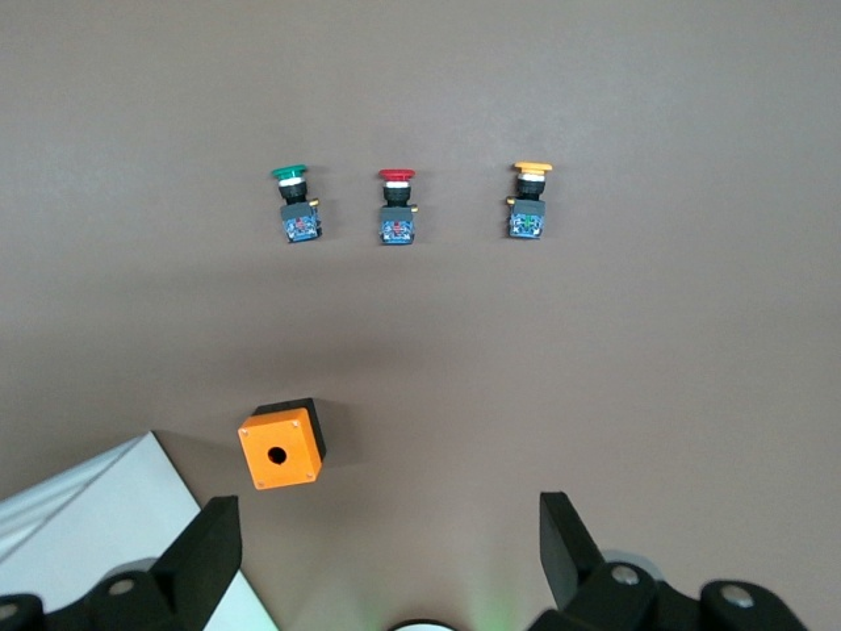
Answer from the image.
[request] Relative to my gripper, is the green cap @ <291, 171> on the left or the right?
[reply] left
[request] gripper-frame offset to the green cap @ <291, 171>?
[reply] 12.3 cm left; 16.8 cm up; 38.4 cm forward
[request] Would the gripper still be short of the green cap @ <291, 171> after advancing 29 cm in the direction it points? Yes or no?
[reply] Yes
